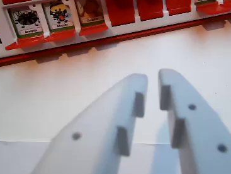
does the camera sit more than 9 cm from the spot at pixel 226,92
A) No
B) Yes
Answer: B
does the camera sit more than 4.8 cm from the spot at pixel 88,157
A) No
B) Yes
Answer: B
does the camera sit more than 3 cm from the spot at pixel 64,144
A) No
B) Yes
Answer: B
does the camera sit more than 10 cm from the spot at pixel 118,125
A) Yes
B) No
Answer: B
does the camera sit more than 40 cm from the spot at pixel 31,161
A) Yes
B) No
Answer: B
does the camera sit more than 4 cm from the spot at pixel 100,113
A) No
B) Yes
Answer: B
